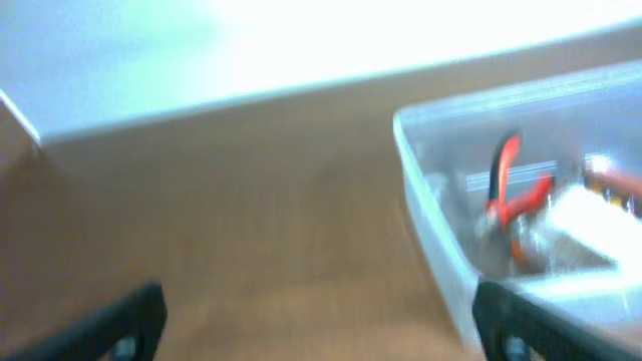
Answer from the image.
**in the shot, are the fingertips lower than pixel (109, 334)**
No

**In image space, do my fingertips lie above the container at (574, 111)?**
No

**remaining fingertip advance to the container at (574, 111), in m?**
About 0.236 metres

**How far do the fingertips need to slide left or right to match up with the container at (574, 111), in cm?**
Right 24.1 centimetres

